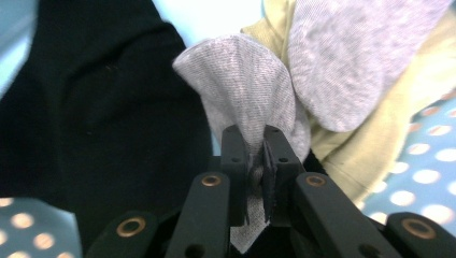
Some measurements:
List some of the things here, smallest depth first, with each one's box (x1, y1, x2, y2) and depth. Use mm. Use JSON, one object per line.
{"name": "black cloth", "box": [0, 0, 212, 252], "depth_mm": 124}
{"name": "beige cloth", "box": [242, 0, 456, 203], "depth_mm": 129}

